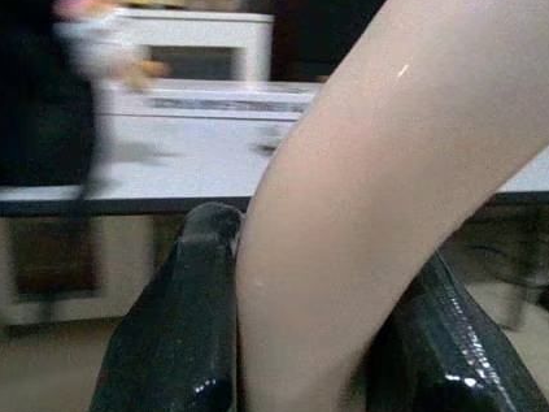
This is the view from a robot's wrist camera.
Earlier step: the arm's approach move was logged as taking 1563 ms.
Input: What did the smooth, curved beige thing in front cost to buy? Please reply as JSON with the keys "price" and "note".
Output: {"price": null, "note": "The photo can't show what it cost."}
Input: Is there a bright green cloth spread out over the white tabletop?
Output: No, there is no bright green cloth on the tabletop.
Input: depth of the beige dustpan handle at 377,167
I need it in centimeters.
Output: 5.8 cm
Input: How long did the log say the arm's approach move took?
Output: The approach move was logged as taking 1563 ms.
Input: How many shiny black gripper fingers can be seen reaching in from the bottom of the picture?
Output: There are two shiny black gripper fingers.
